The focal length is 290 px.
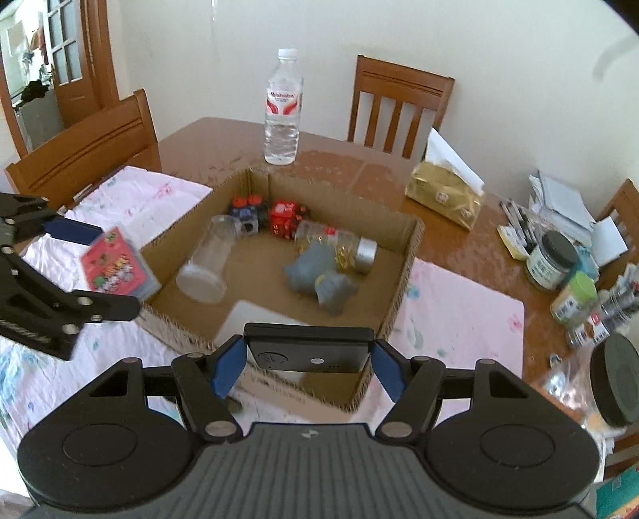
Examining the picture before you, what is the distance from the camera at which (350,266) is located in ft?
1.106

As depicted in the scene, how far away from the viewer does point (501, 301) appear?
35.0 cm

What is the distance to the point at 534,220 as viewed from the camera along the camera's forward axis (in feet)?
1.541

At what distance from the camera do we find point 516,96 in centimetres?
78.2

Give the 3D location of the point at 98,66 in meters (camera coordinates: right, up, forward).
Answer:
(-1.379, 1.363, 1.206)

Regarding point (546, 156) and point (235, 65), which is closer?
point (546, 156)

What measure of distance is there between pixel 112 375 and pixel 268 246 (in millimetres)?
306

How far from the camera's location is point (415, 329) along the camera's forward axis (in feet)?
1.048

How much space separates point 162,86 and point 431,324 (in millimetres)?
1863

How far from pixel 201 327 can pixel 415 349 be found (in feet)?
0.753

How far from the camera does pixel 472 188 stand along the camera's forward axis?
1.302 feet

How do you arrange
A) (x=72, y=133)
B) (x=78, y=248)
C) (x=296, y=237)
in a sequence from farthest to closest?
(x=72, y=133), (x=78, y=248), (x=296, y=237)

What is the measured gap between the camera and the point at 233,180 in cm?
37.5

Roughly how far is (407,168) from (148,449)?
62.2 cm

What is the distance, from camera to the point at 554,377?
229 mm

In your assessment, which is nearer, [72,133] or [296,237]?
[296,237]

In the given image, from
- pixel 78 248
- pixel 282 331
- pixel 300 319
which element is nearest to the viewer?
pixel 282 331

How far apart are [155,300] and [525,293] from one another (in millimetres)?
511

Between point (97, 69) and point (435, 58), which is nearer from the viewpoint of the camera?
point (435, 58)

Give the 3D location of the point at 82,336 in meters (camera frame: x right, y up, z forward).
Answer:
(-0.275, -0.076, 0.278)

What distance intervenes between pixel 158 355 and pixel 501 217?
60.8cm

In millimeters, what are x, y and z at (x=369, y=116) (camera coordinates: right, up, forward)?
(249, 648, 1088)

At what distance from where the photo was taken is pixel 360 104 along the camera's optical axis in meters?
1.070
